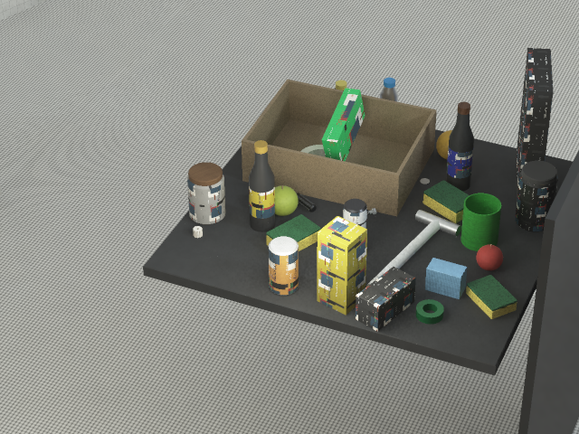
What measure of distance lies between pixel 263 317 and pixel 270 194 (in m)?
0.978

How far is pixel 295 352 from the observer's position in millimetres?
4213

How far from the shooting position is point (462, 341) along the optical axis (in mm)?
3167

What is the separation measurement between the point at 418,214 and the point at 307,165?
0.292 m

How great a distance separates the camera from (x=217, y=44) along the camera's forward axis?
5.575 meters

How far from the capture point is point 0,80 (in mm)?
5384

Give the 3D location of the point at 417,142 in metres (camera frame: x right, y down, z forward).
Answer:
(0.308, -0.180, 3.555)

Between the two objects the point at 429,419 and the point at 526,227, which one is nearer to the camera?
the point at 526,227

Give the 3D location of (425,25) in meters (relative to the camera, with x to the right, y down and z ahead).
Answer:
(0.524, -0.736, 5.679)

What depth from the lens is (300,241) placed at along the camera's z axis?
3.400 metres

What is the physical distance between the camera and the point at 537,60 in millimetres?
3463

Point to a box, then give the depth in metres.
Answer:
(385,298), 3.171 metres

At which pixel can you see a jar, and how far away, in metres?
(536,194), 3.396 metres

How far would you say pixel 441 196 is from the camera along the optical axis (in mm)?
3519

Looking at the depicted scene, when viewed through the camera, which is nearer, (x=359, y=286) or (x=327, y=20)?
(x=359, y=286)

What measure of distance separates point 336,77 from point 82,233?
123.7 cm

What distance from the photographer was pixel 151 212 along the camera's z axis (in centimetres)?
474.4

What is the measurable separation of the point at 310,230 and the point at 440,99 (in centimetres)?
196.2

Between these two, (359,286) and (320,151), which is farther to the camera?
(320,151)
